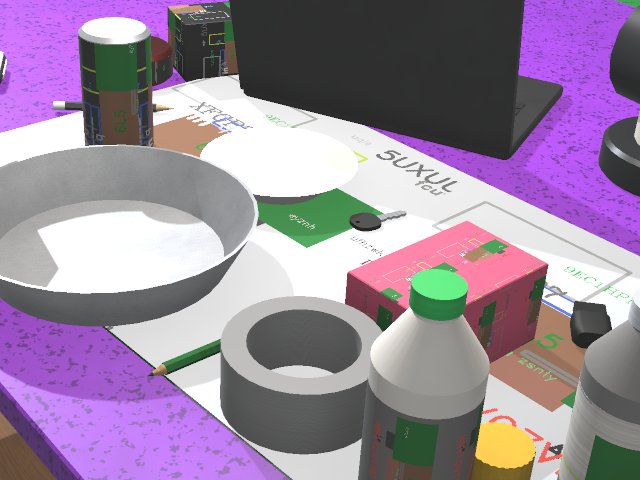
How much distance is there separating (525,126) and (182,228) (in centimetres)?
40.5

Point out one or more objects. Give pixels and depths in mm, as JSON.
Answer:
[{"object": "cap", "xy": [503, 453], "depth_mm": 641}, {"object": "key", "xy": [372, 220], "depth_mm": 930}]

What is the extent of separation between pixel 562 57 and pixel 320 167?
0.473 meters

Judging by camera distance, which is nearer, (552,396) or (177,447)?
(177,447)

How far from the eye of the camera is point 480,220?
0.949 m

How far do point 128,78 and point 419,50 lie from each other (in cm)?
27.8

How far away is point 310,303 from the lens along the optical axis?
732mm

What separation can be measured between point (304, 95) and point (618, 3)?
2.115 feet

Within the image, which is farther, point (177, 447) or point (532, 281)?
point (532, 281)

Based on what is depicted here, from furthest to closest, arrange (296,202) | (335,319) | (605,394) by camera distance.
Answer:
(296,202) → (335,319) → (605,394)

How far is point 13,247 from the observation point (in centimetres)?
85.8

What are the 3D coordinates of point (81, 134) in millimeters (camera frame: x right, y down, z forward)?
(-238, -105, 1058)

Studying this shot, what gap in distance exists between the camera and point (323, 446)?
67.0 cm

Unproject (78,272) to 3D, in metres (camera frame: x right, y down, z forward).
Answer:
(-0.190, 0.026, 0.831)

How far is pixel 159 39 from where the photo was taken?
3.970 ft

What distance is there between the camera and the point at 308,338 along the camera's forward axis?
2.420 ft

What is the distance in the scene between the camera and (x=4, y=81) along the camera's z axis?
46.04 inches

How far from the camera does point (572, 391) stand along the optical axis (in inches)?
29.18
